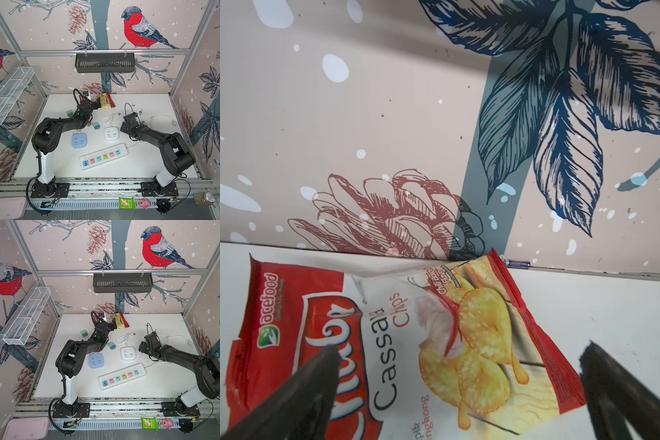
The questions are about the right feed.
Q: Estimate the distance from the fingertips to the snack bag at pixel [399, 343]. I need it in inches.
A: Approx. 4.8 inches
